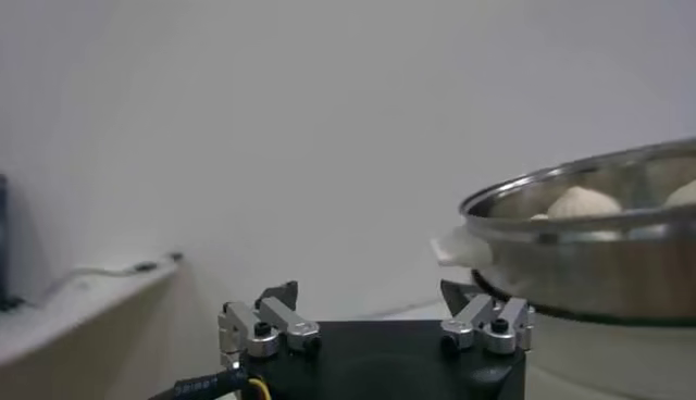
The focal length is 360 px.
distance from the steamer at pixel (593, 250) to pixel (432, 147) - 17.7 inches
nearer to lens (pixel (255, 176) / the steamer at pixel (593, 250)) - the steamer at pixel (593, 250)
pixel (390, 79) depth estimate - 25.2 inches
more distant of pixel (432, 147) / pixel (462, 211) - pixel (432, 147)
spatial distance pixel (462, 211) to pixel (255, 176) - 17.3 inches
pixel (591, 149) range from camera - 25.2 inches
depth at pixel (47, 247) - 27.7 inches
